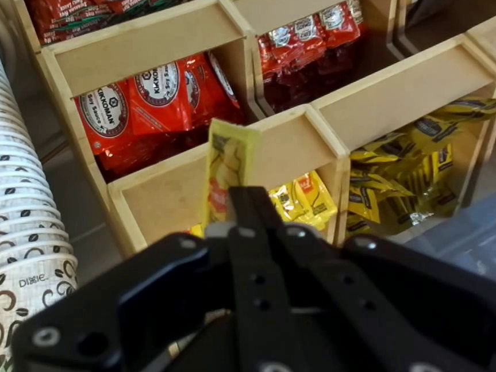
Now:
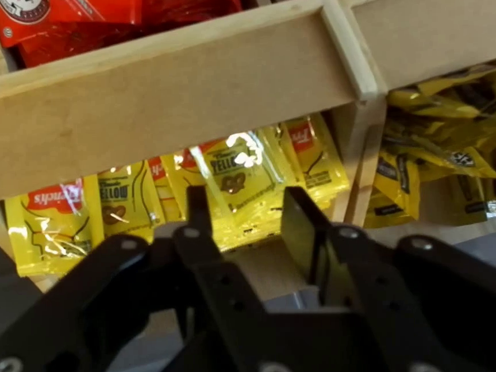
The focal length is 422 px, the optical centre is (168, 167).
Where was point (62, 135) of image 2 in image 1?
[181, 201]
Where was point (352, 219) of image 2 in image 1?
[338, 234]
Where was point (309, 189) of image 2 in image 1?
[315, 216]
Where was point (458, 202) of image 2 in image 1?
[392, 218]
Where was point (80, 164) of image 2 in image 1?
[196, 216]
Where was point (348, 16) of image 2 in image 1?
[319, 114]
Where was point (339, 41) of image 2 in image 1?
[319, 129]
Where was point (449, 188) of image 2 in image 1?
[385, 209]
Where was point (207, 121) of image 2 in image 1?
[261, 181]
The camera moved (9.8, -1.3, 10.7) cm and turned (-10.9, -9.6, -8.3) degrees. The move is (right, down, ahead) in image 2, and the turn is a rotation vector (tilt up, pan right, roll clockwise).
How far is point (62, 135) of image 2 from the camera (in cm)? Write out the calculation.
Same point in image 1: (181, 201)
Lens distortion: small
Without the rotation = (181, 201) rotated by (10.9, 9.6, 8.3) degrees = (254, 127)
Shift in x = 254 - 62 = 192 px
Pixels from centre = 254 - 168 = 86 px
Depth = (focal length * move right - pixels from centre * move ahead) / shift = (422 * 9.8 - 86 * 10.7) / 192 = (4135.6 - 920.2) / 192 = 3215.4 / 192 = 16.7 cm
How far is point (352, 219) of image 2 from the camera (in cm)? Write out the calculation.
Same point in image 1: (338, 234)
Lens distortion: small
Without the rotation = (338, 234) rotated by (10.9, 9.6, 8.3) degrees = (416, 186)
Shift in x = 416 - 352 = 64 px
Pixels from centre = 416 - 168 = 248 px
Depth = (focal length * move right - pixels from centre * move ahead) / shift = (422 * 9.8 - 248 * 10.7) / 64 = (4135.6 - 2653.6) / 64 = 1482 / 64 = 23.2 cm
